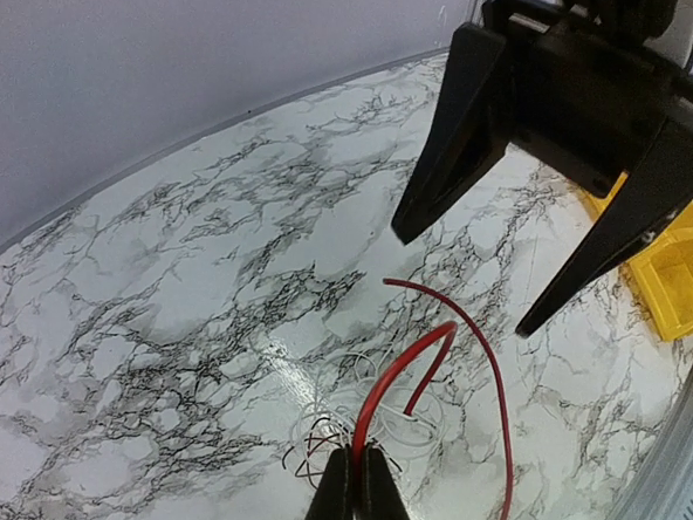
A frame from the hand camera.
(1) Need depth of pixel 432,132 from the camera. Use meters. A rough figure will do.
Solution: 0.13 meters
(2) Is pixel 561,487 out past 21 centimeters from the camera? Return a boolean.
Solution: true
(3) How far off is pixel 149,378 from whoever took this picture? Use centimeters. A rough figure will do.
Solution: 35 centimeters
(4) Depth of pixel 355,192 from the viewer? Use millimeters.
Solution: 498 millimeters
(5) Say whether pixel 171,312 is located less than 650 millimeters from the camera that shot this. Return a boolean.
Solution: true
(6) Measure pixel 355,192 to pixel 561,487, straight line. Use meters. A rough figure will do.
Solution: 0.42 meters
